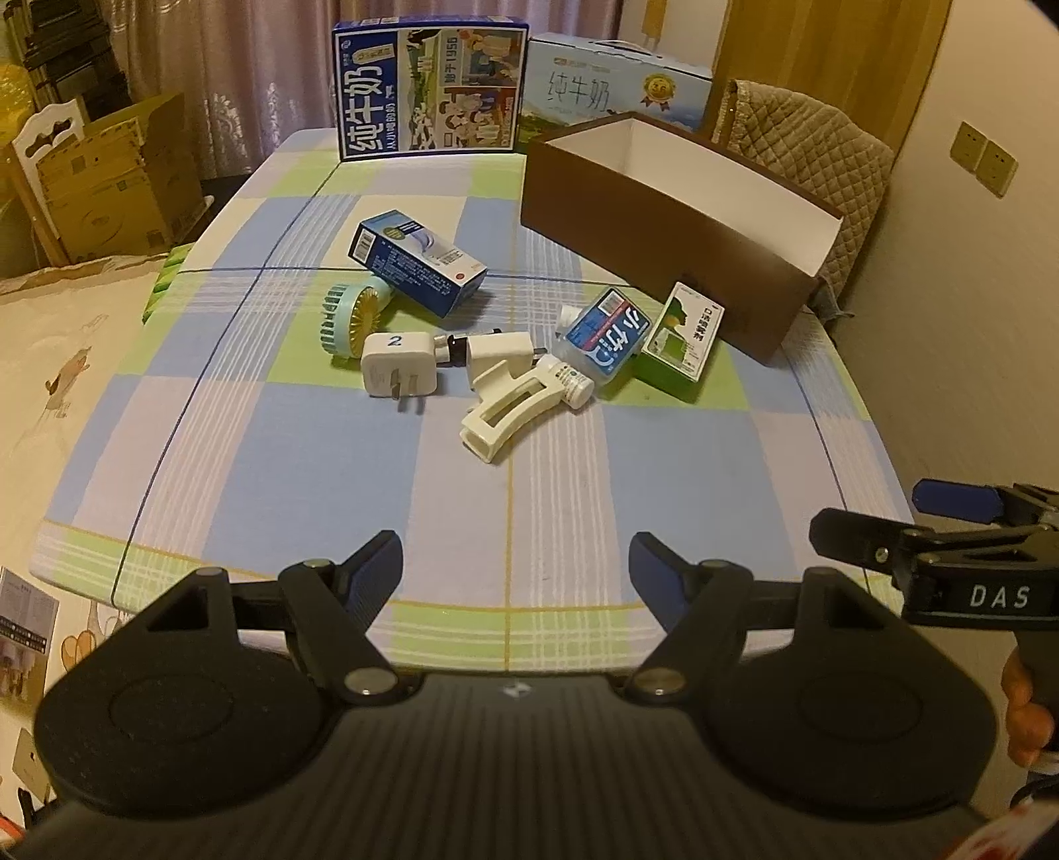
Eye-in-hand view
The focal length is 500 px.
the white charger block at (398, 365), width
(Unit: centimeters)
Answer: Roughly 5.9 centimeters.
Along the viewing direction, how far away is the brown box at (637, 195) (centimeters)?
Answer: I'd estimate 44.4 centimeters.
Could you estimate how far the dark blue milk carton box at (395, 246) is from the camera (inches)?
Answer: Roughly 16.3 inches from the viewpoint.
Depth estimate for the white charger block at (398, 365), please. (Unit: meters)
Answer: 0.369 meters, roughly.
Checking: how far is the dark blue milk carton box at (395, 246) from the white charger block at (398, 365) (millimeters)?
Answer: Somewhere around 123 millimeters.
